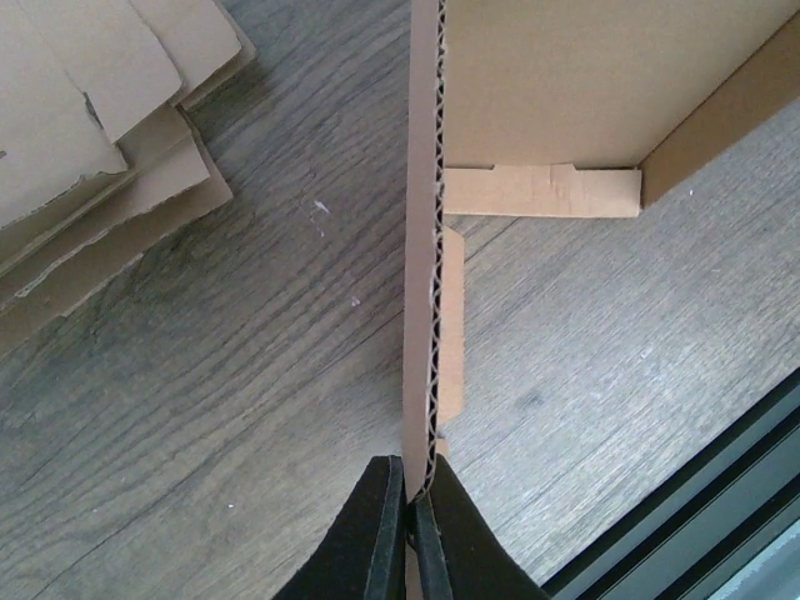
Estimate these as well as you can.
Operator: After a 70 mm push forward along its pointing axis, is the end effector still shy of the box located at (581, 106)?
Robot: yes
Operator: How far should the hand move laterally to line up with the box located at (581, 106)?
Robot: 77 mm to the right
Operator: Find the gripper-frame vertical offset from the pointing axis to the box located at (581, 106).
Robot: 60 mm up
